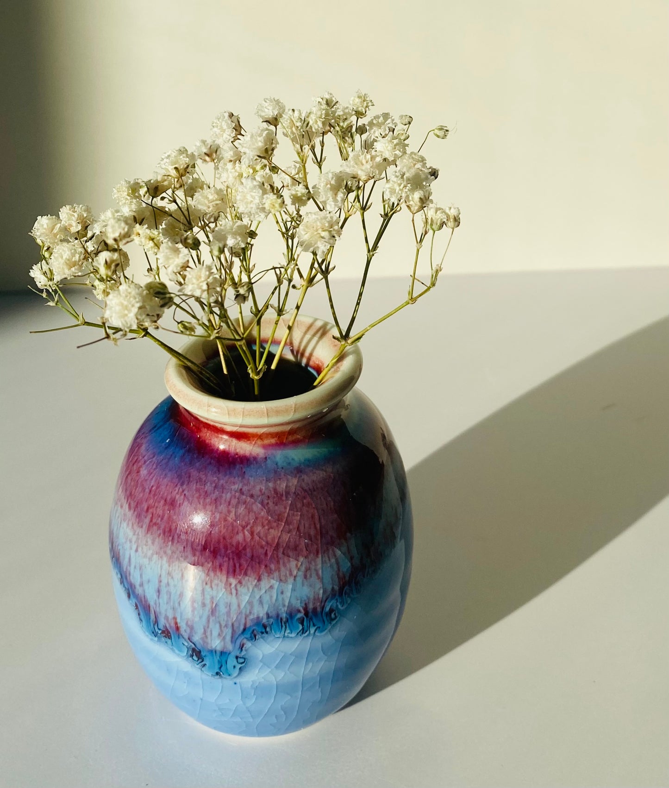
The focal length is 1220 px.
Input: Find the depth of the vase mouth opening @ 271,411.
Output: Maybe 261 mm.
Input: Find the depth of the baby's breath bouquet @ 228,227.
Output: Maybe 244 mm.
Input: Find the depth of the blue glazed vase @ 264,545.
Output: Maybe 268 mm.
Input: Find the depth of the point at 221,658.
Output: Maybe 276 mm.
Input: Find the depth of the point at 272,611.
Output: Maybe 271 mm.
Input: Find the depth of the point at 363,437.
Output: Maybe 281 mm.
